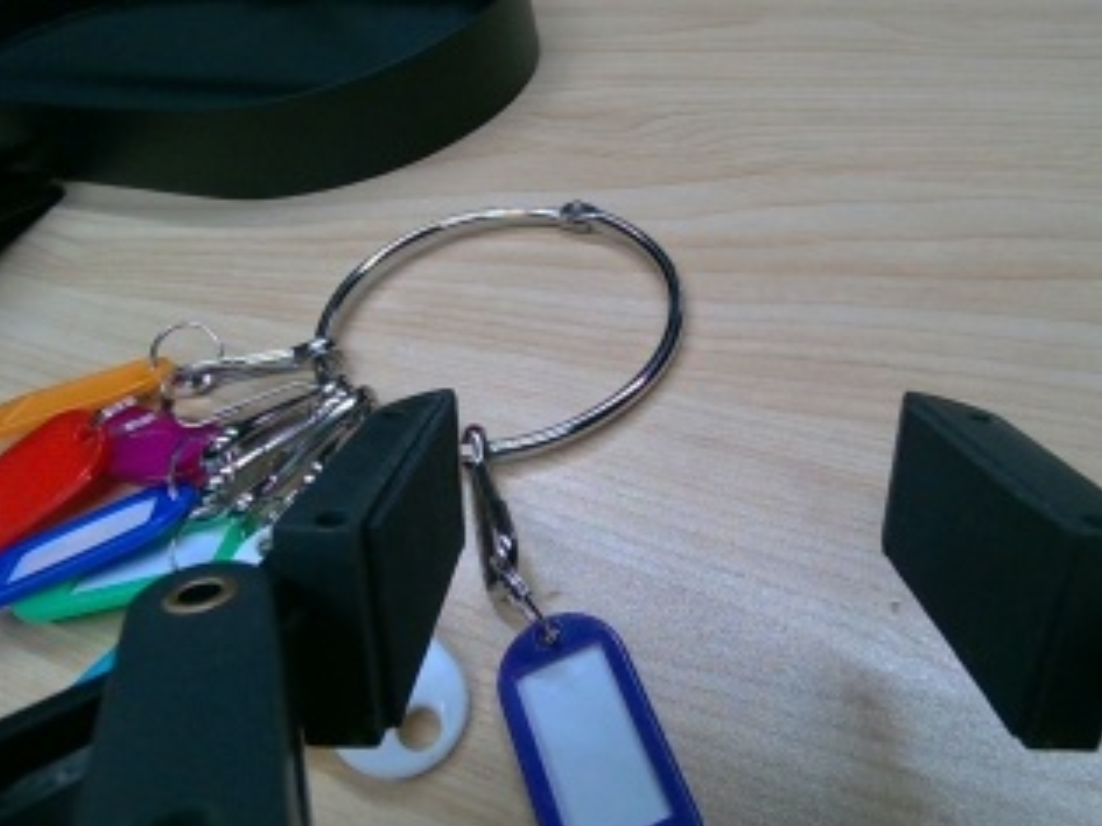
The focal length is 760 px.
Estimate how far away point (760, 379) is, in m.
0.16
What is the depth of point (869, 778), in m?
0.11
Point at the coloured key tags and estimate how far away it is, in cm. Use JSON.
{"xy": [33, 509], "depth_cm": 15.3}
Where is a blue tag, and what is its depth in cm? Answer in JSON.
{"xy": [596, 719], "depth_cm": 11.5}
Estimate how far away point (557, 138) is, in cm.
23.7
